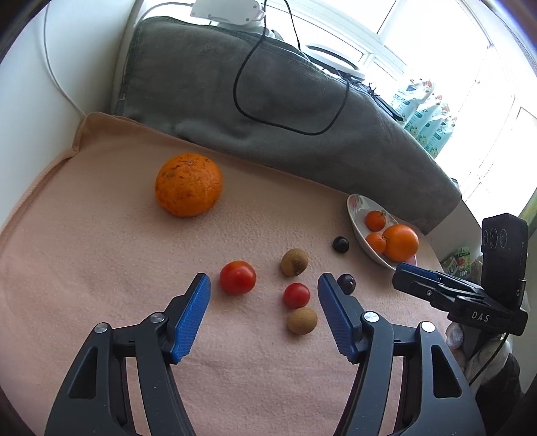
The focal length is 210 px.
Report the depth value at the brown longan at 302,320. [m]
0.160m
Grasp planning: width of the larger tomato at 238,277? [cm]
3.2cm
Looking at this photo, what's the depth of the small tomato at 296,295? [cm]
17.8cm
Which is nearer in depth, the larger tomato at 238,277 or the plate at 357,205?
the larger tomato
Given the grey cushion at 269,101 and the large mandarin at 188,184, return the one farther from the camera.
the grey cushion
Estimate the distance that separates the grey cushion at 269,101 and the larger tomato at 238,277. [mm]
232mm
